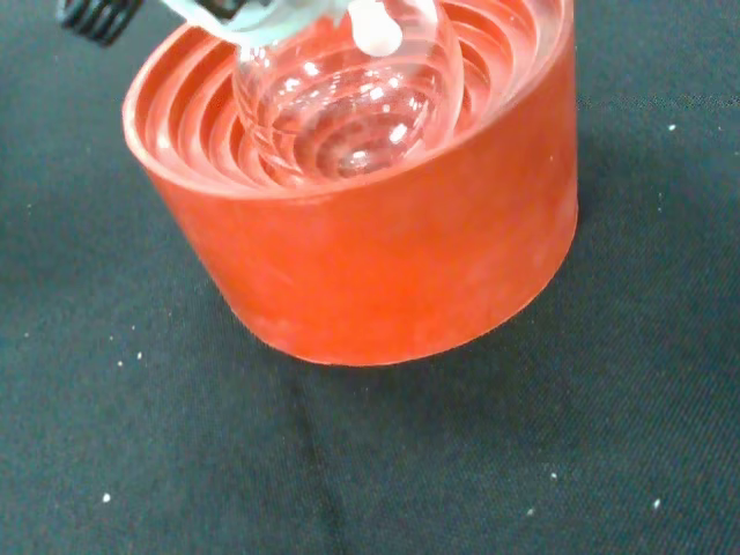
How far is point (x=228, y=399) from where the picture was taken? Tell me briefly.
Point (x=228, y=399) lies at roughly 0.155 m from the camera.
At which pixel can you see the round-bottom flask, and how far away, in metres? Answer "absent" if you can't see it.
(x=345, y=105), 0.150 m
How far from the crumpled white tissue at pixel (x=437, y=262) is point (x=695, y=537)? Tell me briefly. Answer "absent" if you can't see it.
absent
How far is point (x=414, y=20) from where the picture was taken? Tell me briefly.
Measured from the camera, point (x=414, y=20) is 0.149 m away.
